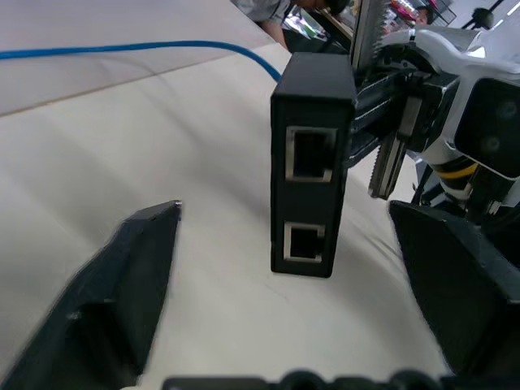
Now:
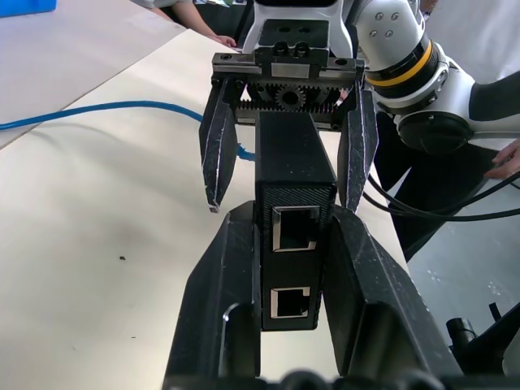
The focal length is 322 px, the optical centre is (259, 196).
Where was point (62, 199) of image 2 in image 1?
[142, 159]
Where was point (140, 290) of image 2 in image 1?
[191, 265]
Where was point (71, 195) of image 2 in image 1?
[150, 158]
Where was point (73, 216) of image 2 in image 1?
[148, 177]
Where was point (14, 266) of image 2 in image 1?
[89, 203]
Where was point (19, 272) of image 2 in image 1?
[92, 210]
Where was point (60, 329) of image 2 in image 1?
hidden
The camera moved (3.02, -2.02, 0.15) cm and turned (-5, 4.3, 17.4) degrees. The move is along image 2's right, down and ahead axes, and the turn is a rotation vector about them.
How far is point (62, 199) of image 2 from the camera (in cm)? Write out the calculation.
Same point in image 1: (142, 159)
Lens distortion: small
With the camera's turn undone = (142, 159) rotated by (5, -4.3, -17.4) degrees = (103, 171)
Shift in x = 103 - 62 = 41 px
Pixels from centre = 103 - 259 = -156 px
Depth = (focal length * move right - pixels from centre * move ahead) / shift = (322 * 3.02 - (-156) * 0.15) / 41 = (972.44 - (-23.4)) / 41 = 995.84 / 41 = 24.3 cm
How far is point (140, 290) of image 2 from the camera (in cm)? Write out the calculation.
Same point in image 1: (191, 265)
Lens distortion: small
With the camera's turn undone = (191, 265) rotated by (5, -4.3, -17.4) degrees = (187, 258)
Shift in x = 187 - 140 = 47 px
Pixels from centre = 187 - 259 = -72 px
Depth = (focal length * move right - pixels from centre * move ahead) / shift = (322 * 3.02 - (-72) * 0.15) / 47 = (972.44 - (-10.8)) / 47 = 983.24 / 47 = 20.9 cm
